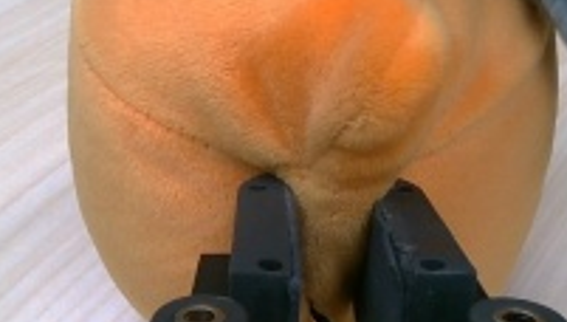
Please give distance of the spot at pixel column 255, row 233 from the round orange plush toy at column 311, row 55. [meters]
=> It's about 0.025 m.
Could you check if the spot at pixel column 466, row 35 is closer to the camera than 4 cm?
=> No
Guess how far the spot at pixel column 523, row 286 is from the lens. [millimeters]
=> I'd estimate 198 mm.
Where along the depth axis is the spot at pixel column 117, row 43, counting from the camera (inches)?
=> I'd say 3.6 in.
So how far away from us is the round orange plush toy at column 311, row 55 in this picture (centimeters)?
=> That's 8.3 cm.
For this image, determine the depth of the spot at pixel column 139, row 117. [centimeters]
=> I'd say 9.2 cm.
